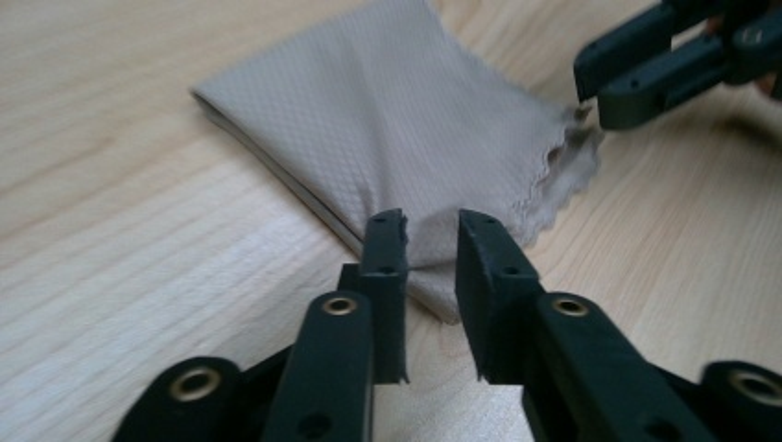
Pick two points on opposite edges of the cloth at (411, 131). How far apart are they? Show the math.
Physical size ≈ 12.6 cm
Edges: (304, 32), (529, 240)
Size in the image = √((529 − 304)² + (240 − 32)²) = 306 px
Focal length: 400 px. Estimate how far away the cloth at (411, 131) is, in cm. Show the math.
Distance from the camera = focal length × physical size ÷ size in the image = 400 × 12.6 ÷ 306 = 16.5 cm
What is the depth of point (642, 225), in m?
0.172
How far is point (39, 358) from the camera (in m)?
0.101
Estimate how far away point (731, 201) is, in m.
0.194
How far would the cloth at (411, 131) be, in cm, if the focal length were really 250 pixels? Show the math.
Distance from the camera = focal length × physical size ÷ size in the image = 250 × 12.6 ÷ 306 = 10.3 cm
